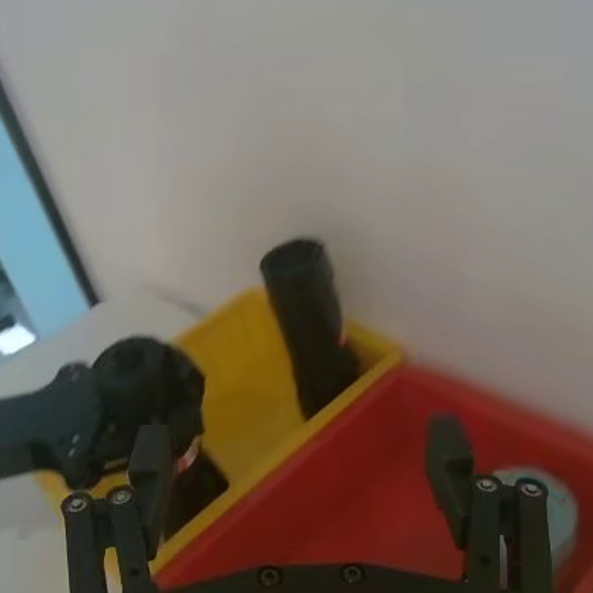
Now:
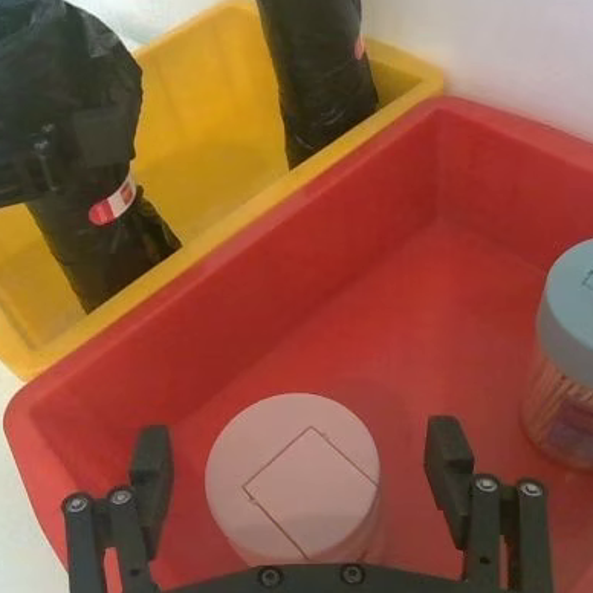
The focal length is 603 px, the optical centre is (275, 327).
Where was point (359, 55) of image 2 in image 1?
[342, 345]
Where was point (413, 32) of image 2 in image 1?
[379, 321]
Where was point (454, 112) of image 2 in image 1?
[411, 378]
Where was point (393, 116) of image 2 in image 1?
[369, 383]
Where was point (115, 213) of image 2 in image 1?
[187, 463]
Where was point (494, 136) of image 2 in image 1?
[438, 396]
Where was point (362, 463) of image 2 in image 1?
out of view
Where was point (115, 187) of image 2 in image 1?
[188, 446]
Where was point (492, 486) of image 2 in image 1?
on the gripper
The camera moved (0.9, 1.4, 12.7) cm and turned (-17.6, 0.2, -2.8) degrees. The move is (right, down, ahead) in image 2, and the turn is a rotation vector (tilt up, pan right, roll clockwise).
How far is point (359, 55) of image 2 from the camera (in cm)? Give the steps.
Same point in image 1: (342, 345)
Lens distortion: small
Without the rotation = (342, 345) rotated by (17.6, -0.2, 2.8) degrees = (346, 159)
Parallax in y = 159 - 55 = 104 px
Pixels from centre = 159 - 327 = -168 px
Depth = (focal length * move down - pixels from centre * move ahead) / parallax = (603 * 1.4 - (-168) * 12.7) / 104 = (844.2 - (-2133.6)) / 104 = 2977.8 / 104 = 28.6 cm
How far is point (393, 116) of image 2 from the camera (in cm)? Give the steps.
Same point in image 1: (369, 383)
Lens distortion: small
Without the rotation = (369, 383) rotated by (17.6, -0.2, 2.8) degrees = (370, 200)
Parallax in y = 200 - 116 = 84 px
Pixels from centre = 200 - 327 = -127 px
Depth = (focal length * move down - pixels from centre * move ahead) / parallax = (603 * 1.4 - (-127) * 12.7) / 84 = (844.2 - (-1612.9)) / 84 = 2457.1 / 84 = 29.3 cm
